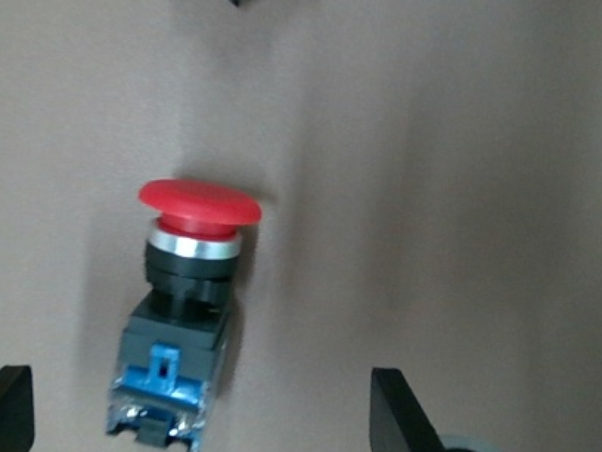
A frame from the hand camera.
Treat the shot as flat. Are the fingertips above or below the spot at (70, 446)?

above

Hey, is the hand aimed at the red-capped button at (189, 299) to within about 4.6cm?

yes

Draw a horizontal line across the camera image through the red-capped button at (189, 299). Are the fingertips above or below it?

below

